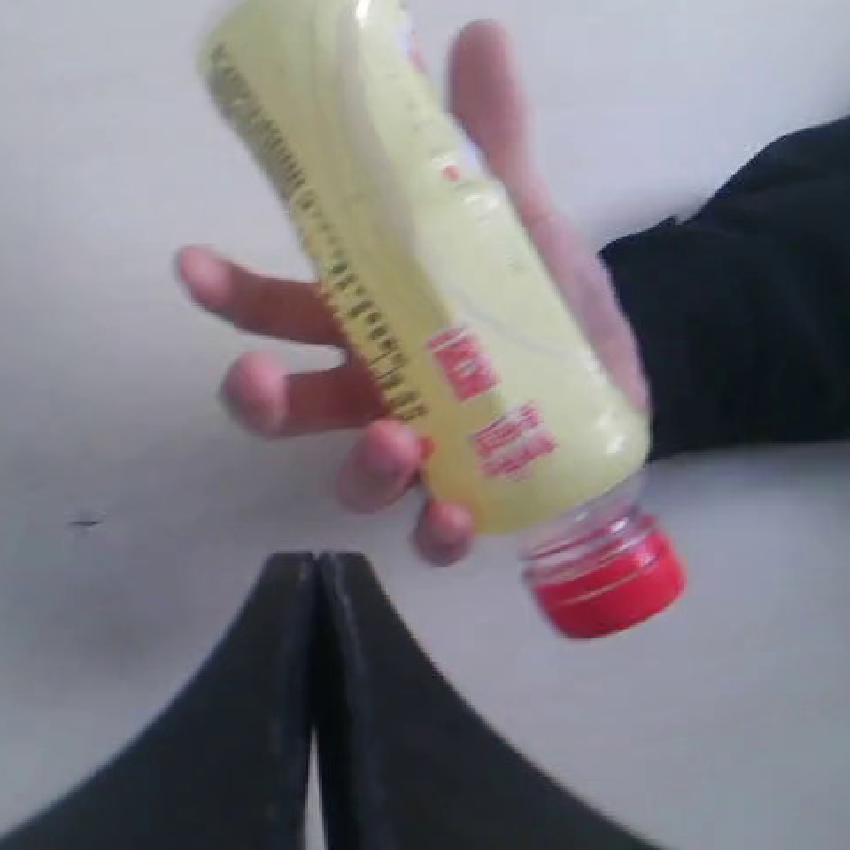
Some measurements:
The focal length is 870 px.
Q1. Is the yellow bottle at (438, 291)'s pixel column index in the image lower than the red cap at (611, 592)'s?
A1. Yes

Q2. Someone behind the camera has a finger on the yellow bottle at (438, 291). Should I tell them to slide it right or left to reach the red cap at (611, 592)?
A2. Right

